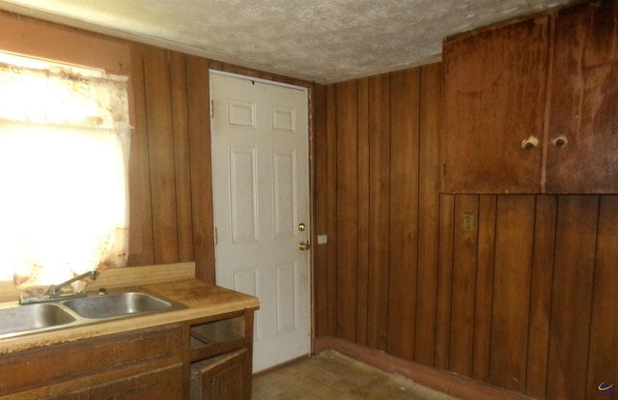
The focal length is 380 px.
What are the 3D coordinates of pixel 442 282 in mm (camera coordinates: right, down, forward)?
(889, 549, 2545)

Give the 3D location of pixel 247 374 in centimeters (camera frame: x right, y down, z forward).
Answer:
(-30, 87, 190)

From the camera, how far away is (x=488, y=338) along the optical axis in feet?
7.74

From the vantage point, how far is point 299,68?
272 cm

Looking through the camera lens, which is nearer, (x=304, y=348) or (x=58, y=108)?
(x=58, y=108)

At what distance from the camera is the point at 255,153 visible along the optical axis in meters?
2.71

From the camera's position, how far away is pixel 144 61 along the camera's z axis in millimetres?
2152

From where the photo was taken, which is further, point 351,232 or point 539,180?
point 351,232

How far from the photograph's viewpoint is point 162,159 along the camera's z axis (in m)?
2.24

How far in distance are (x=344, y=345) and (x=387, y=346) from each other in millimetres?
425

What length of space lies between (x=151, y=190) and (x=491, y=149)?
1.85 meters

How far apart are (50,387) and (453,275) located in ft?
7.18

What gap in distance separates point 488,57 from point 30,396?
2.40 metres

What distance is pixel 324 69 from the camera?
9.00 ft

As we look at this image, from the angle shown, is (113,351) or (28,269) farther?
(28,269)

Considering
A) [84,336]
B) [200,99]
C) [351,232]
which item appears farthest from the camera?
[351,232]

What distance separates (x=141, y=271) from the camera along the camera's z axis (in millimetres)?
2127

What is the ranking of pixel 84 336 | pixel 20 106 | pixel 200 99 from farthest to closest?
pixel 200 99
pixel 20 106
pixel 84 336

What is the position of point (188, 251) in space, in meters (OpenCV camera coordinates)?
(-0.74, 0.32, 2.37)

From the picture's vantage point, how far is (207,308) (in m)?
1.74

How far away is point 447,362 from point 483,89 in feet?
5.75

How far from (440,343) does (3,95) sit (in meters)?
2.81

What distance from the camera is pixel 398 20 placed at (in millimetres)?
1900
